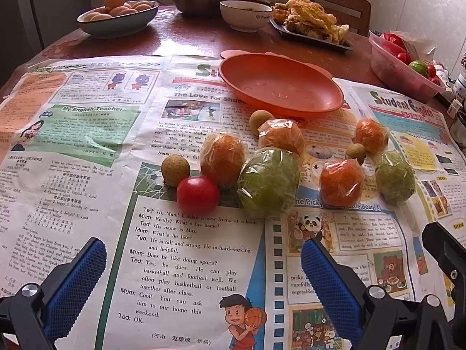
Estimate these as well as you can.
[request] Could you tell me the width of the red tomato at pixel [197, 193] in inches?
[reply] 1.2in.
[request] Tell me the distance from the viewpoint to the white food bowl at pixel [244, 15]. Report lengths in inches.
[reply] 15.4in.
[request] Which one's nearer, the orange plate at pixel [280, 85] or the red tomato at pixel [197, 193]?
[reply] The red tomato.
